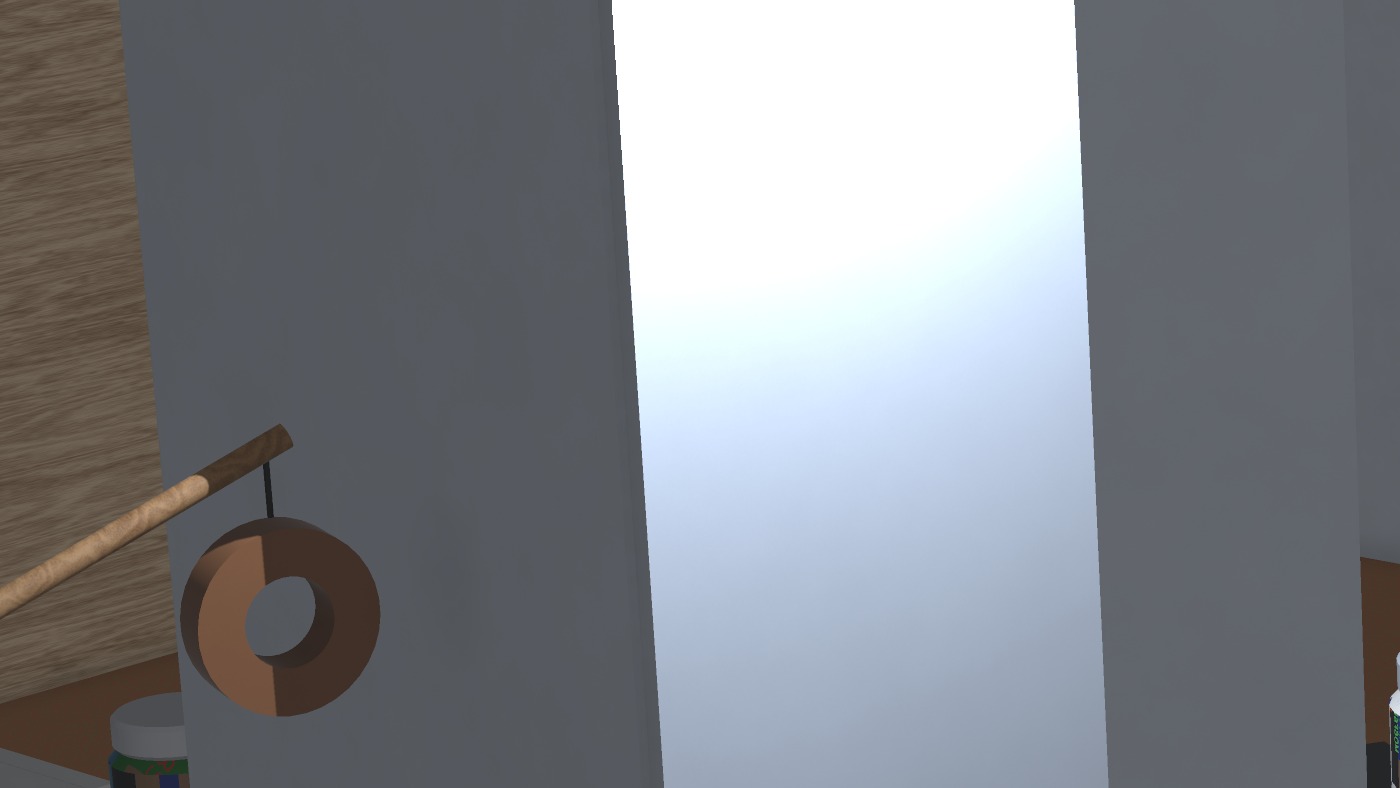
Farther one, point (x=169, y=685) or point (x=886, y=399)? point (x=169, y=685)
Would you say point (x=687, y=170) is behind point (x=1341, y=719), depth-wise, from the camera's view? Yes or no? no
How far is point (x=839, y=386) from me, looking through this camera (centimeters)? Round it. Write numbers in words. one hundred fifty centimetres
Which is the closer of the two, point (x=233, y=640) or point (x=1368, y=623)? point (x=233, y=640)
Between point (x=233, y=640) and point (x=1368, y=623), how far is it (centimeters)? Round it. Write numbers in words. three hundred sixty-four centimetres
